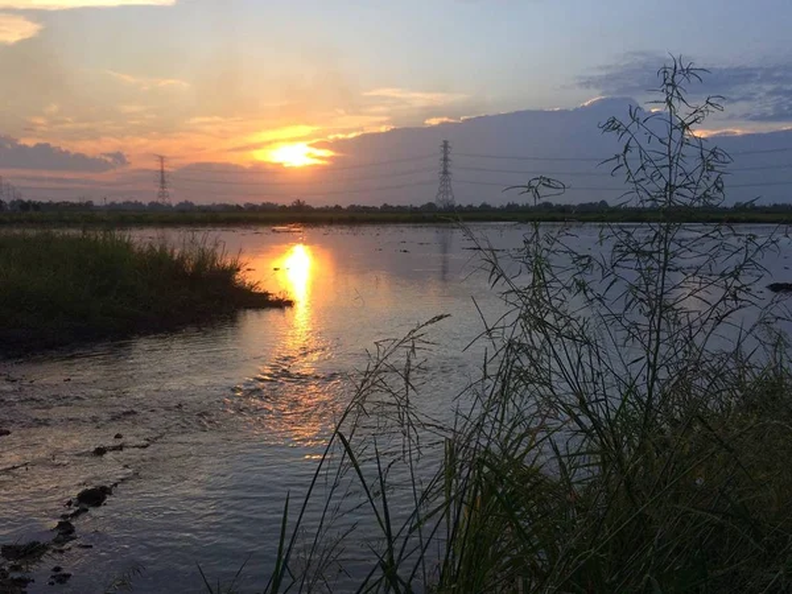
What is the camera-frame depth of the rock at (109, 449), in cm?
752.5
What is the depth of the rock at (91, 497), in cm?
627.7
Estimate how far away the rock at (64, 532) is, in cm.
565.8
